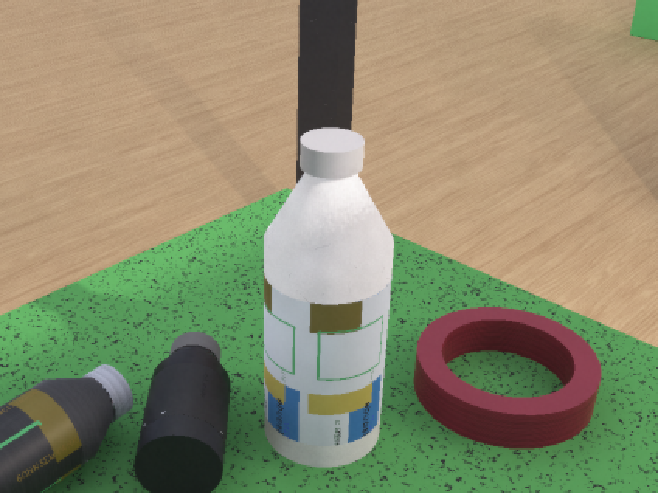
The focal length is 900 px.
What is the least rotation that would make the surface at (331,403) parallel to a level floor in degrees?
approx. 90°
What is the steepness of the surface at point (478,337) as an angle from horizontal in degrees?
approx. 90°
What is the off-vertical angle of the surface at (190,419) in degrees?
approx. 75°
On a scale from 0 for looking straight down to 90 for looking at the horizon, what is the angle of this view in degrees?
approx. 60°
